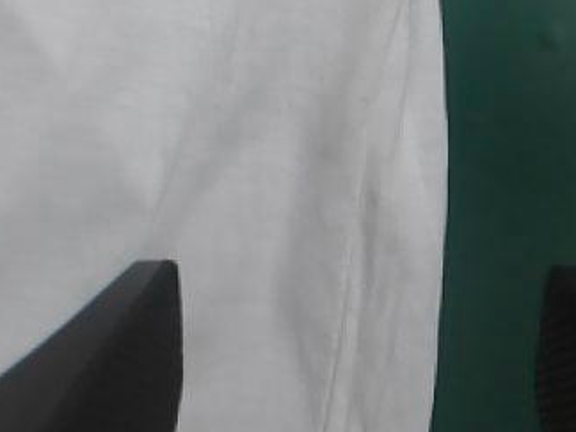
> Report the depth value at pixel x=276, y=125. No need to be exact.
9 in
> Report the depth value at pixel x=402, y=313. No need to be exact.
9 in
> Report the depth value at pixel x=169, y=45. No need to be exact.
9 in
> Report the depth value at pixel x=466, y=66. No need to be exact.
8 in
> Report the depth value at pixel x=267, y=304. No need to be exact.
9 in
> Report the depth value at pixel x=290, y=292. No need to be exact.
9 in
